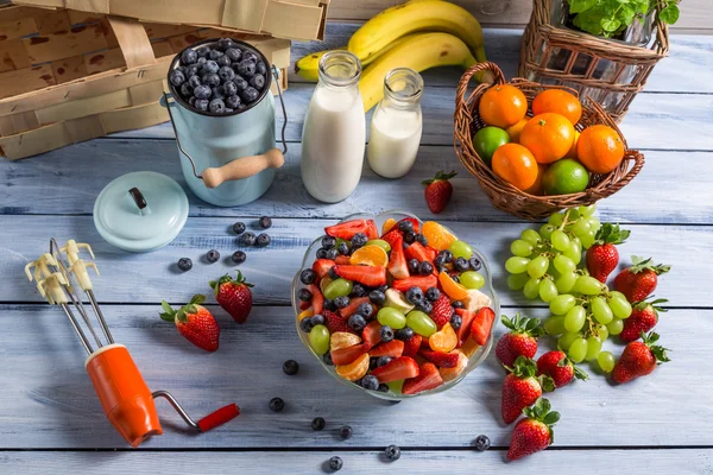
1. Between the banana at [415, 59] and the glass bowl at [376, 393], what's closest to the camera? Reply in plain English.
In the comparison between the banana at [415, 59] and the glass bowl at [376, 393], the closer to the camera is the glass bowl.
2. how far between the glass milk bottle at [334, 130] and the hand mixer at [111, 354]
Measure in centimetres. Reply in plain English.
The Euclidean distance from the glass milk bottle at [334, 130] to the hand mixer at [111, 354] measures 33.3 centimetres.
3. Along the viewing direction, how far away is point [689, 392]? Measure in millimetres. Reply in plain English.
Point [689, 392] is at a depth of 1163 millimetres.
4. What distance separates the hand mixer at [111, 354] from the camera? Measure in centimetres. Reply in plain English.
The hand mixer at [111, 354] sits 108.1 centimetres from the camera.
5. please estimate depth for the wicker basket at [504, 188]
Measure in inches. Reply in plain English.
The z-distance from the camera to the wicker basket at [504, 188] is 46.7 inches.
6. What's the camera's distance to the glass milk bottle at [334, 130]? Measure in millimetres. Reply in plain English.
From the lens, the glass milk bottle at [334, 130] is about 1170 millimetres away.
